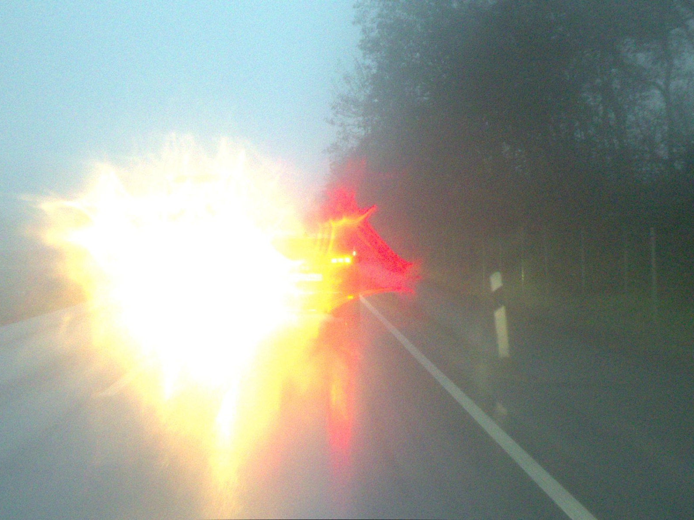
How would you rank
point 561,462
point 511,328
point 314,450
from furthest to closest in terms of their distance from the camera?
point 314,450 → point 511,328 → point 561,462

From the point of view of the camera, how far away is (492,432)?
1172 centimetres

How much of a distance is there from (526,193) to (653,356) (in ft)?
90.9

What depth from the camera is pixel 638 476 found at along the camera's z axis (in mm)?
9749

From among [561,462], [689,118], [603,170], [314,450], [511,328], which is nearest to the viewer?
[561,462]

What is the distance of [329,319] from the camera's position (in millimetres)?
22876

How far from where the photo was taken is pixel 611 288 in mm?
36633

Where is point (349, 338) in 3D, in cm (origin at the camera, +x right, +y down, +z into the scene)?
(3, 120, 2279)

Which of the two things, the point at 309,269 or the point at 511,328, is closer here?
the point at 511,328

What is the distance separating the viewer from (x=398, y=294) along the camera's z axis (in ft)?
75.0

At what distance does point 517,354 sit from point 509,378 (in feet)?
1.12

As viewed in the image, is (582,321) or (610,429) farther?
(582,321)

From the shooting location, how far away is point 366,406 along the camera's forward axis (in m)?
22.8

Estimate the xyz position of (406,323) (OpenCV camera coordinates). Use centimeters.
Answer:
(91, 96, 2276)

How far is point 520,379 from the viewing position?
57.3ft

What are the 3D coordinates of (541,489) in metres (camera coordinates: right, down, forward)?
(1.19, 1.40, 9.11)

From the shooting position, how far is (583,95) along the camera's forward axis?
103ft

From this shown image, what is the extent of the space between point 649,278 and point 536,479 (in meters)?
21.4

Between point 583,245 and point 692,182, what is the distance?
50.6 ft

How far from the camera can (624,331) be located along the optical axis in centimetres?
2501

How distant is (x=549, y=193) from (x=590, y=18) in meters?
19.8

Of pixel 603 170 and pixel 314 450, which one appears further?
pixel 603 170

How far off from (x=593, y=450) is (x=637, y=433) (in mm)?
2011
